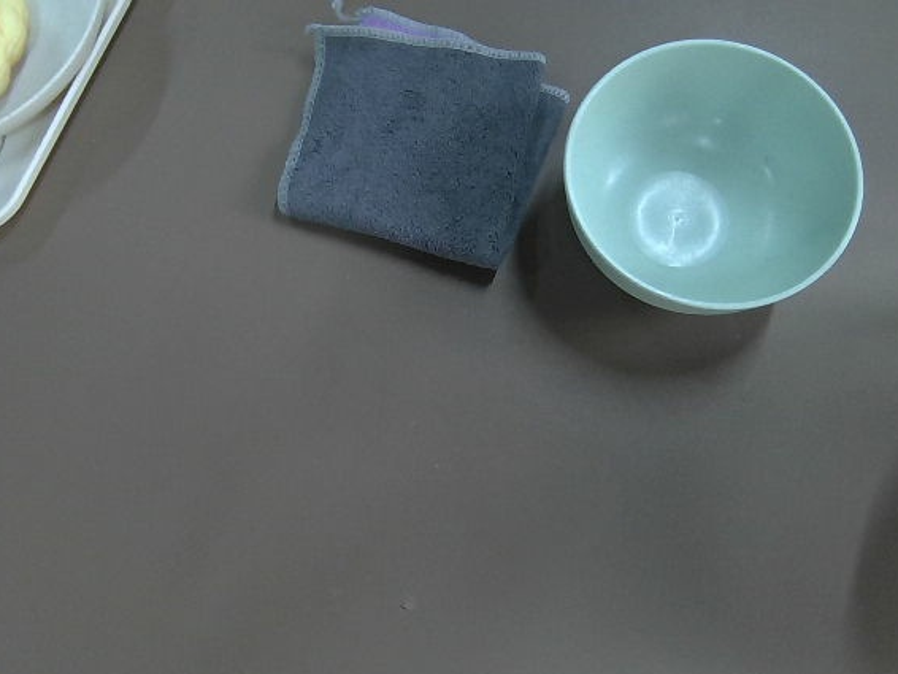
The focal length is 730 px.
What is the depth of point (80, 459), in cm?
36.3
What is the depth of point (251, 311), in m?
0.378
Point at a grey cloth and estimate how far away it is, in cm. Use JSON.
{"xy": [414, 143], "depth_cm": 38.8}
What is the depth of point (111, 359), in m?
0.374
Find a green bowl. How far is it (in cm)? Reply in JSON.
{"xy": [711, 176], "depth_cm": 37.4}
